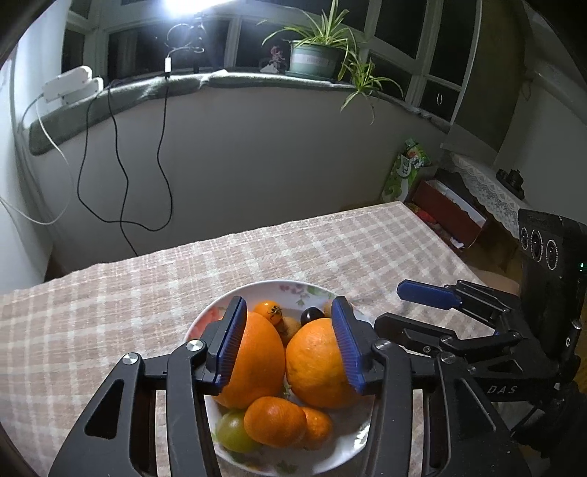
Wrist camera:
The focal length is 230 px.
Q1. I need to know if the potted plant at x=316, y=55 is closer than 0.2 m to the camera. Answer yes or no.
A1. no

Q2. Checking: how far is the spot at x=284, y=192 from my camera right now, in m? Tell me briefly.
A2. Relative to the camera, the spot at x=284, y=192 sits at a depth of 0.646 m.

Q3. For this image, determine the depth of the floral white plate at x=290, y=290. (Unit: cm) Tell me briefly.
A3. The z-distance from the camera to the floral white plate at x=290, y=290 is 21.5 cm.

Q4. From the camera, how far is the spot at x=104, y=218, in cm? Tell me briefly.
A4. Relative to the camera, the spot at x=104, y=218 sits at a depth of 38.7 cm.

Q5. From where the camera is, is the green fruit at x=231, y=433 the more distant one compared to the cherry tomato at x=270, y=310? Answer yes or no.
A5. no

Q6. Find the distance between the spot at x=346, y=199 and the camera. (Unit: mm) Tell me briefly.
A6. The z-distance from the camera to the spot at x=346, y=199 is 811 mm.

